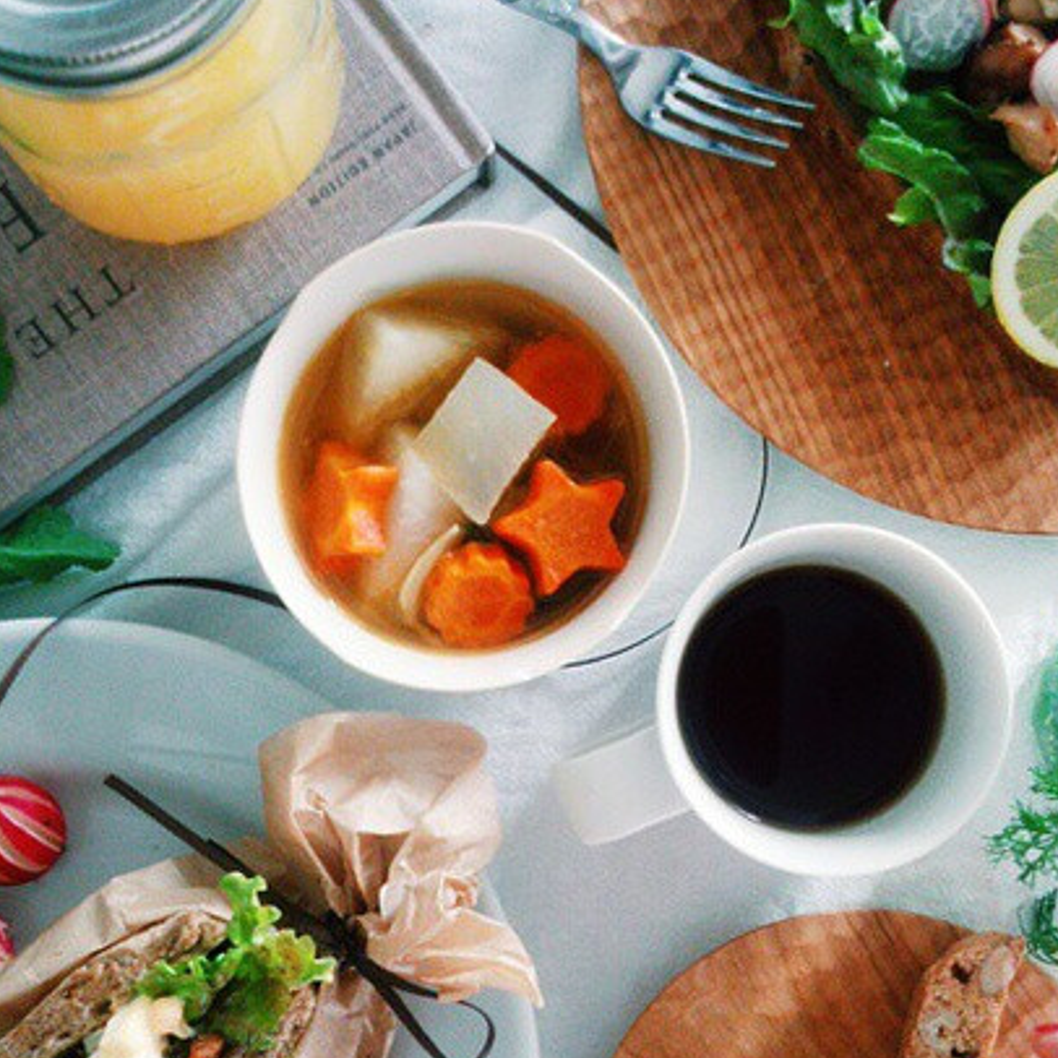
1. Say the depth of the cooked vegetable in broth at <465, 465>.
56.1 cm
2. How far from the camera would you say point <222, 136> is?
53.2 cm
3. Guess how far point <566, 978> is from the lens.
62.4 cm
4. Is the gap between the camera and point <710, 738> smaller than 30 cm? Write 1 for yes and 0 for no.
0
5. From where this photo was taken, how far away is point <191, 655>?
58.1 cm
6. Please give distance of point <710, 738> from the cooked vegetable in broth at <465, 465>.
9.6 cm
